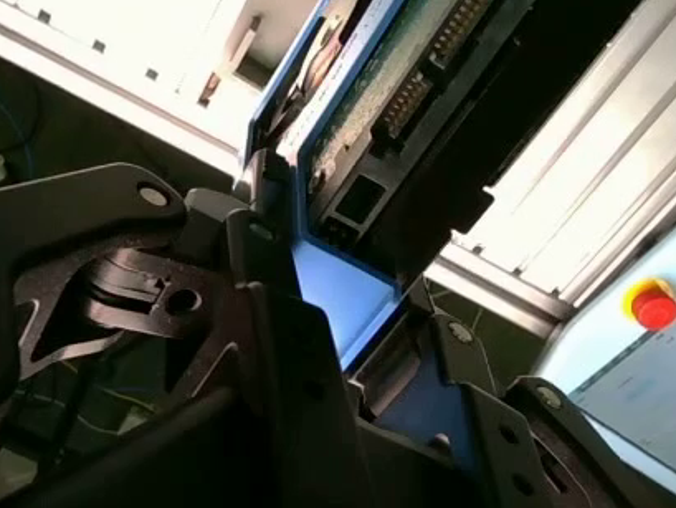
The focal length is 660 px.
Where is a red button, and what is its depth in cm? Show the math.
Location: (656, 308)
Endpoints: (638, 293), (669, 324)
Apparent size = sqrt((669 - 638)^2 + (324 - 293)^2) = 44 px
Real size: about 3.0 cm
Depth = focal length * real size / apparent size = 660 * 3.0 / 44 = 45.0 cm
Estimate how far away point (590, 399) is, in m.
0.537
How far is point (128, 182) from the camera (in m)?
0.109
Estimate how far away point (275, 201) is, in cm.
14.1
